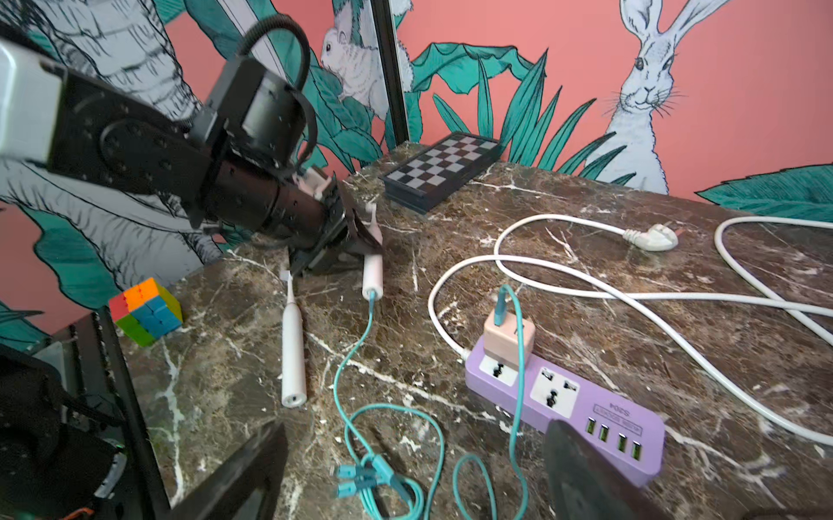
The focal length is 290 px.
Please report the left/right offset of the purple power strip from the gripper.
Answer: About 16.5 cm right.
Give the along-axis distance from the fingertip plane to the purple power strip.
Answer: Something like 9.4 cm.
